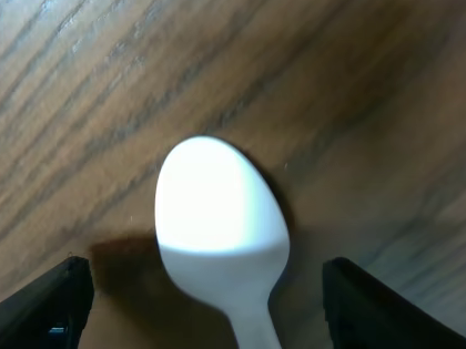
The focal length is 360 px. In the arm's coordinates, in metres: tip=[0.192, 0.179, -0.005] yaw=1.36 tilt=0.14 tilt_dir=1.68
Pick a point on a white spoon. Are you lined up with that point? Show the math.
White spoon: pixel (222, 228)
Spot straight below the gripper: (197, 272)
Gap right in the picture ≈ 0.007 m
Gap up in the picture ≈ 0.014 m
Picture right, in the arm's axes = (cos(yaw), sin(yaw)) = (cos(1.36), sin(1.36)) = (0.209, 0.978)
Picture up, in the arm's axes = (-sin(yaw), cos(yaw)) = (-0.978, 0.209)
Move = gap right × picture right + gap up × picture up = 0.007 × (0.209, 0.978) + 0.014 × (-0.978, 0.209) = (-0.012, 0.010) m
Goal = tip + move = (0.192, 0.179) + (-0.012, 0.010) = (0.180, 0.189) m
Length of the move = √((-0.012)² + 0.010²) = 0.016 m
Lined up (within 0.02 m)? 0.016 < 0.02, so yes
